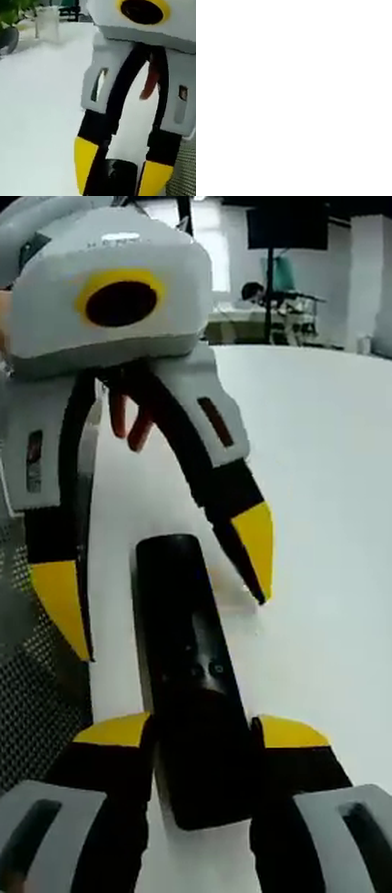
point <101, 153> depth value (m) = 0.160
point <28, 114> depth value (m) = 0.270
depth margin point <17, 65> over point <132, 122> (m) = 0.209
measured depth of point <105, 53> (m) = 0.154
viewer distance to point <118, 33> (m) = 0.136
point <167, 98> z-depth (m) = 0.135
